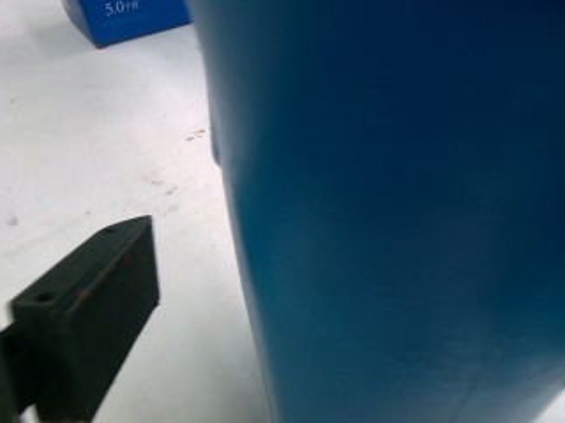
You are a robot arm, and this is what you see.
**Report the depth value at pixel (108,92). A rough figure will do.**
around 314 millimeters

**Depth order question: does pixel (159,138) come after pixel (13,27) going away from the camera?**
no

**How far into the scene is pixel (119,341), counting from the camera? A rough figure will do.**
around 74 millimeters

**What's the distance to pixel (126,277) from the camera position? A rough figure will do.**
around 77 millimeters

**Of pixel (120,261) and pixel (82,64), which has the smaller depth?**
pixel (120,261)

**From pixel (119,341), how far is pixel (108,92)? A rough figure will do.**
around 292 millimeters

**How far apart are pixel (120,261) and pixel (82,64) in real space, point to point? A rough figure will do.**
around 350 millimeters

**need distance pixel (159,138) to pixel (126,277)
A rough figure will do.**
around 209 millimeters

